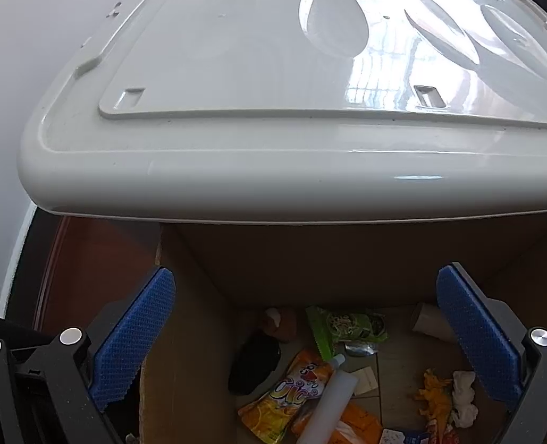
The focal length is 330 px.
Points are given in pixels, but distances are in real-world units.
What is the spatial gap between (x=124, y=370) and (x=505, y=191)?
214 millimetres

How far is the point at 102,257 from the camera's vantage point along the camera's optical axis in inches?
21.81

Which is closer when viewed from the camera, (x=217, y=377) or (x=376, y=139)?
(x=376, y=139)

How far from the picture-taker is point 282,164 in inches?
6.87

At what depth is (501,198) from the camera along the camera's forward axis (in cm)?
16.7

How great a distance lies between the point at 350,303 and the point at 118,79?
378 mm

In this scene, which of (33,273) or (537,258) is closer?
(537,258)

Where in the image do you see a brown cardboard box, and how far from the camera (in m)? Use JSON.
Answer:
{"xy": [359, 259], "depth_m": 0.289}

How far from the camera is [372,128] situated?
0.645 ft

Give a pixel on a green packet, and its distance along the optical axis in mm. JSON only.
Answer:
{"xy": [349, 326], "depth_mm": 420}

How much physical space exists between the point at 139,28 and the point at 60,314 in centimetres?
50.2

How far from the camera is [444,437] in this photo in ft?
1.139

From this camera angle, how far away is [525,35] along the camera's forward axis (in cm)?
27.2

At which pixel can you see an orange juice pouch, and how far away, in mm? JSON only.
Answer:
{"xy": [287, 392], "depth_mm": 387}

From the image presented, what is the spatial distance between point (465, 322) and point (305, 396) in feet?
1.166

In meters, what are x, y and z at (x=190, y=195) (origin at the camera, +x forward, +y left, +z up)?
(0.175, 0.046, 0.014)

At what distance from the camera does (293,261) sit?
0.966ft

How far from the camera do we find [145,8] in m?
0.308

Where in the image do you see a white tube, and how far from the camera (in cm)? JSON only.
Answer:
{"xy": [332, 408], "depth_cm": 36.5}

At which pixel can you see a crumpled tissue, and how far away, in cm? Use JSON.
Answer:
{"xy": [465, 396], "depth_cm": 36.5}

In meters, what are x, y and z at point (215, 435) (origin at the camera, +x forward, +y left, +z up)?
(0.303, 0.070, -0.239)

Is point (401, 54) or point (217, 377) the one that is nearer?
point (401, 54)
